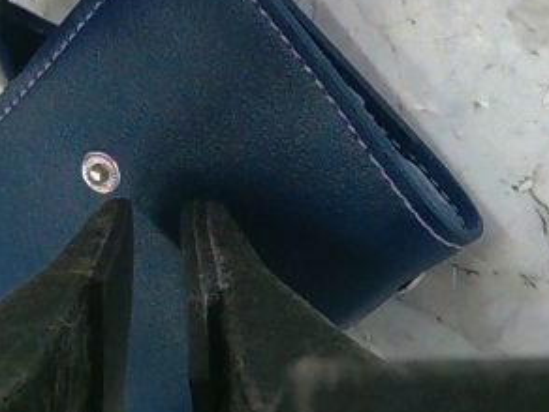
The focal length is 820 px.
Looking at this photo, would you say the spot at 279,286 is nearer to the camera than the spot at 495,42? yes
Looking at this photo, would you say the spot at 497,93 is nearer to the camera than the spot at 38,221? yes
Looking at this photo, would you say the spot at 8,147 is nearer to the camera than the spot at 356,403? no
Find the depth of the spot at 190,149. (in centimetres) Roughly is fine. 15
